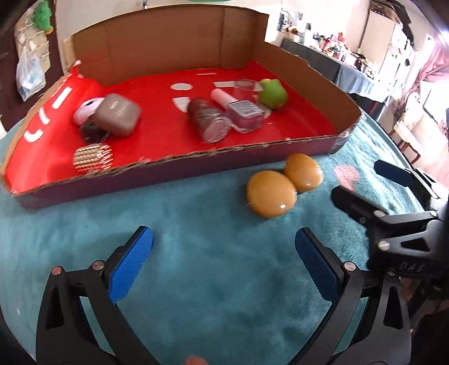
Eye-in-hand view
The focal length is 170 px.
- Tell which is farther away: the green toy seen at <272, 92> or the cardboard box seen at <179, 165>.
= green toy
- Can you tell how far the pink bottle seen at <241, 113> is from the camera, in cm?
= 16.8
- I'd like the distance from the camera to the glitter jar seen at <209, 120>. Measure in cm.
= 14.7
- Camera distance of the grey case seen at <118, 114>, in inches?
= 5.6
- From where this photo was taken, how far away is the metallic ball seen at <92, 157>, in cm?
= 11.5
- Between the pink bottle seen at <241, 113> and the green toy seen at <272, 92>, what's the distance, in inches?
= 2.8
